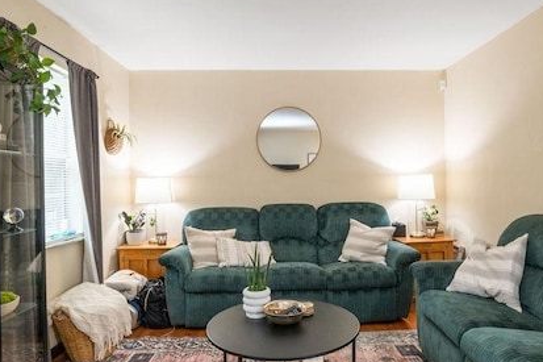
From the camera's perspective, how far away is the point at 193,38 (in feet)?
11.0

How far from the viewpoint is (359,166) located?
423 cm

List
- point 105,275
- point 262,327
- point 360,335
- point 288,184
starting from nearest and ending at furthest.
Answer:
point 262,327, point 360,335, point 105,275, point 288,184

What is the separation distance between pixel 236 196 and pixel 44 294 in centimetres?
228

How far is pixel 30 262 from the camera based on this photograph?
2.14 m

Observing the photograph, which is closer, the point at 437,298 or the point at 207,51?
the point at 437,298

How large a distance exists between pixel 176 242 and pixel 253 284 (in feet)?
6.12

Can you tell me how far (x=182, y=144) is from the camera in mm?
4282

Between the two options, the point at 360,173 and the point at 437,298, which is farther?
the point at 360,173

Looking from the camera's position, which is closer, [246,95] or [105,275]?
[105,275]

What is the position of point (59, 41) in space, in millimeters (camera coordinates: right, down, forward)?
(-1585, -1050, 3024)

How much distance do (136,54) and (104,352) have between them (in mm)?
2641

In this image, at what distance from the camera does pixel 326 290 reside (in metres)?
3.29

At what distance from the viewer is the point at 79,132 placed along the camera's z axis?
10.3ft

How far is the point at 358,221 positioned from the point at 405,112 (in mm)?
1401

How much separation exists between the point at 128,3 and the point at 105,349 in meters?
2.43

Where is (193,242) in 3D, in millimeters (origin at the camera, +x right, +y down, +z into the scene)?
(-698, 568, 3561)

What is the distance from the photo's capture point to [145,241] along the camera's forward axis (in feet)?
13.1

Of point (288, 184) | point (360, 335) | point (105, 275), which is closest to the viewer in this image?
point (360, 335)

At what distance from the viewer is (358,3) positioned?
2655mm

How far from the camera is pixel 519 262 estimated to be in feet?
7.55

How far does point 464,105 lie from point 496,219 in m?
1.21

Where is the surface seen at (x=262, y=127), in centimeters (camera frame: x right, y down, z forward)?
(-9, -59, 425)
